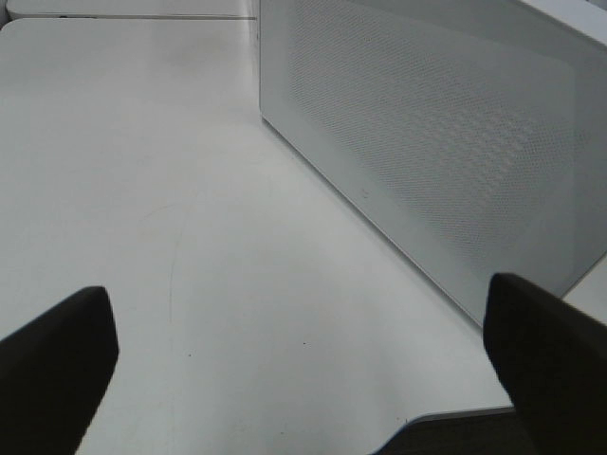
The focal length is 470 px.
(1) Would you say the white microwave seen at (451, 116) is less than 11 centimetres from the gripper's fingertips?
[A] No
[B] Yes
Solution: [A]
